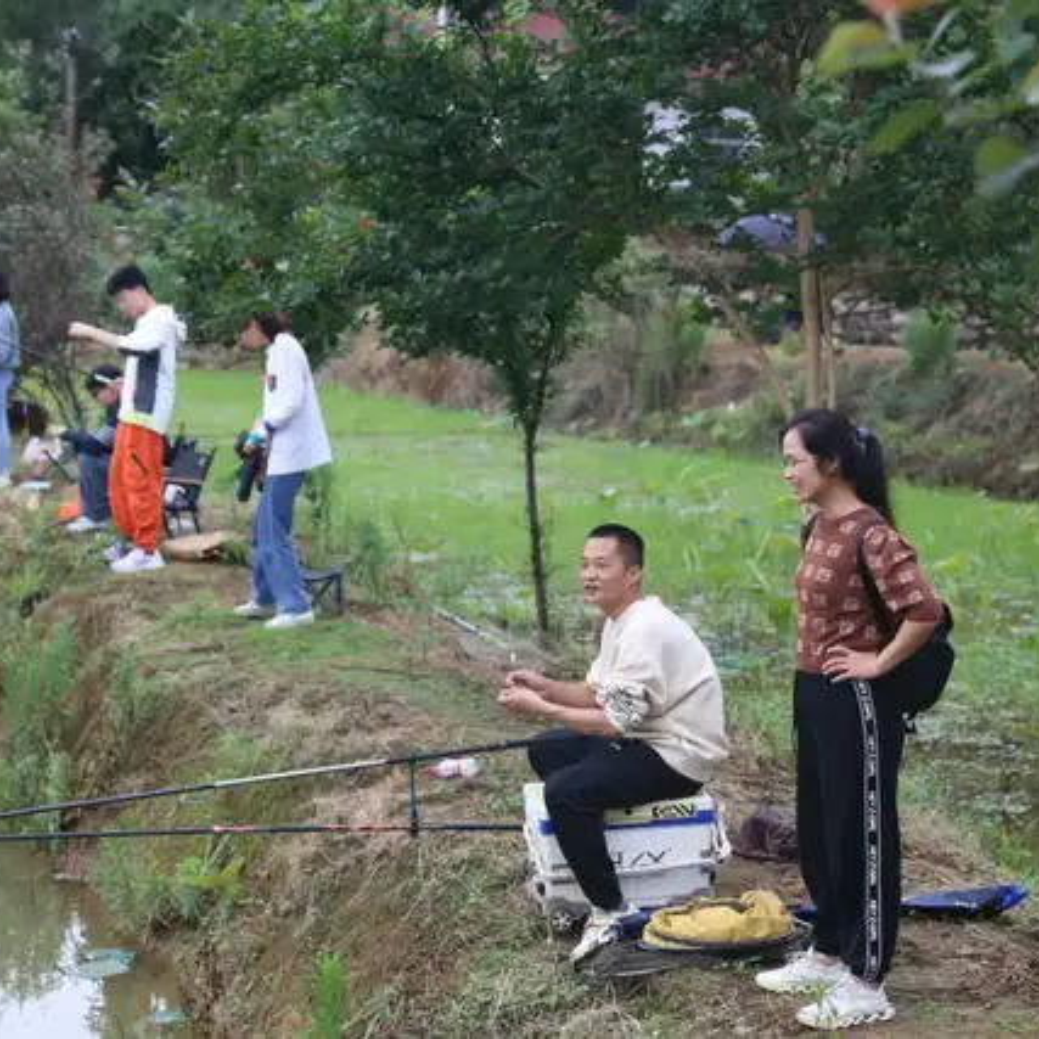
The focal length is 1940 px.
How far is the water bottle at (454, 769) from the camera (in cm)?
669.7
